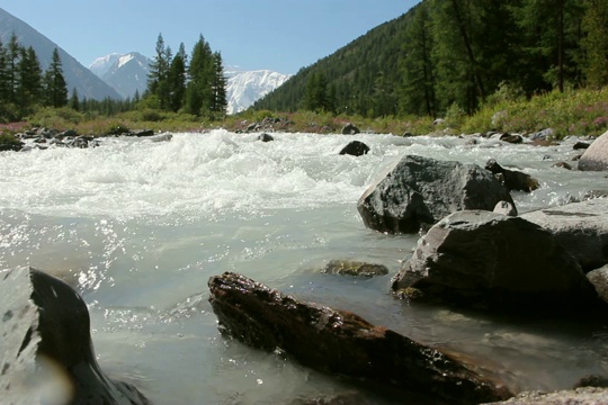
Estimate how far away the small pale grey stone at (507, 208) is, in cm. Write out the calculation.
Edges: (493, 208), (518, 213)
Real size ≈ 27.3 cm
Apparent size = √((518 − 493)² + (213 − 208)²) = 25 px
Focal length ≈ 490 px
Distance from the camera = focal length × real size / apparent size = 490 × 27.3 / 25 = 535.1 cm
